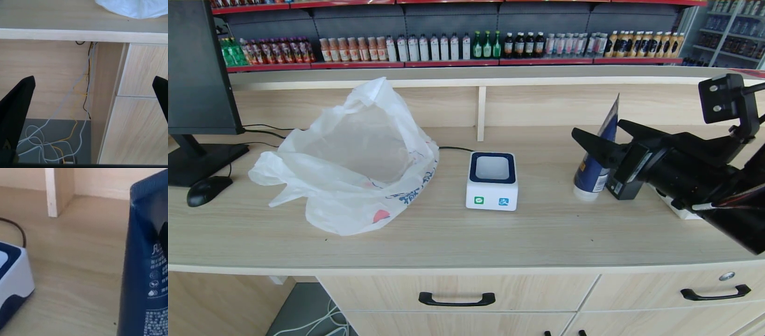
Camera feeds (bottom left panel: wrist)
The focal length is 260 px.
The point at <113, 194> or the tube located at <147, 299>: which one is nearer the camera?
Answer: the tube located at <147, 299>
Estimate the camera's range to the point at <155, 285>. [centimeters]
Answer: around 13.6 cm
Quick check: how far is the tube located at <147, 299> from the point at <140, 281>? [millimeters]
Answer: around 11 mm
